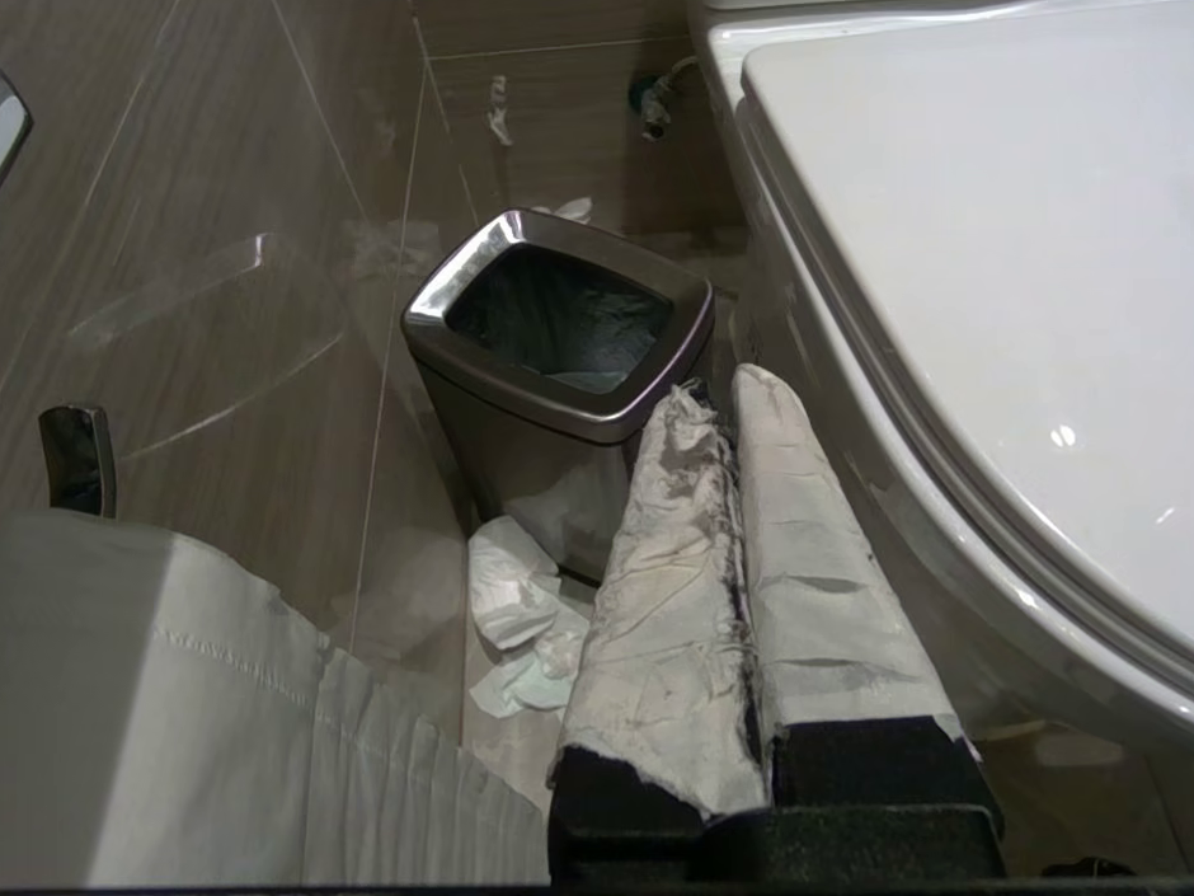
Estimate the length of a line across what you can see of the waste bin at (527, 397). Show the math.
True size ≈ 27.6 cm
Edge pixels: (475, 497), (611, 236)
Size in pixels = √((611 - 475)² + (497 - 236)²) = 294 px
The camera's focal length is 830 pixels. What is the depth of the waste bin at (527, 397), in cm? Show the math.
Depth = focal length × true size / size in pixels = 830 × 27.6 / 294 = 77.9 cm
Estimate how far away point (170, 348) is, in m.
0.354
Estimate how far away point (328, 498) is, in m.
0.508
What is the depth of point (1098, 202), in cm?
45.4
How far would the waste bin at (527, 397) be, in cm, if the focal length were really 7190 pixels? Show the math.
Depth = focal length × true size / size in pixels = 7190 × 27.6 / 294 = 675.0 cm
